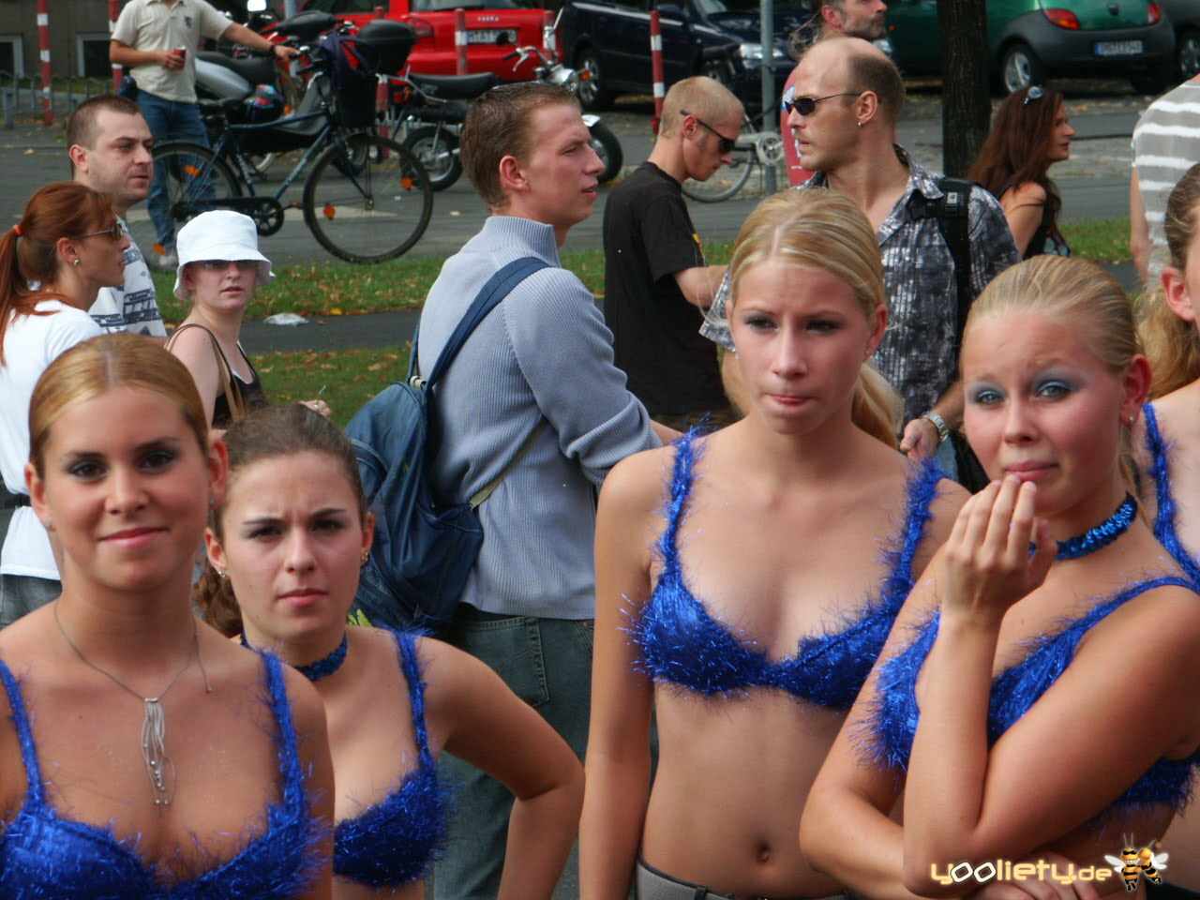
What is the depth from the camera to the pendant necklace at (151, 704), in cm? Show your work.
Edges: (58, 604), (168, 805)
Physical size across the view ≈ 20.5 cm
Size in pixels = √((168 - 58)² + (805 - 604)²) = 229 px
Focal length ≈ 5390 px
Depth = focal length · physical size / size in pixels = 5390 · 20.5 / 229 = 482.5 cm
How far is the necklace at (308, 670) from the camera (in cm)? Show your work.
Edges: (241, 645), (347, 647)
Physical size across the view ≈ 10.6 cm
Size in pixels = √((347 - 241)² + (647 - 645)²) = 106 px
Depth = focal length · physical size / size in pixels = 5390 · 10.6 / 106 = 539.0 cm
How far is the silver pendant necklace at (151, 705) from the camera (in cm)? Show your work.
Edges: (58, 604), (168, 805)
Physical size across the view ≈ 20.5 cm
Size in pixels = √((168 - 58)² + (805 - 604)²) = 229 px
Depth = focal length · physical size / size in pixels = 5390 · 20.5 / 229 = 482.5 cm
